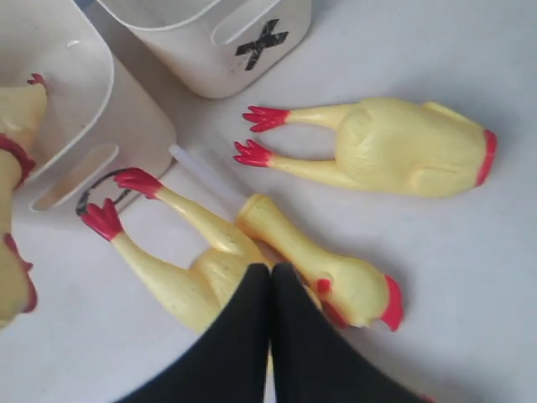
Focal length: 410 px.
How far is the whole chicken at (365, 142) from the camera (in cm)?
35.3
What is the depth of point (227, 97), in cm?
44.7
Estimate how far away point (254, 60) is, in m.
0.400
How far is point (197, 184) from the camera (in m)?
0.428
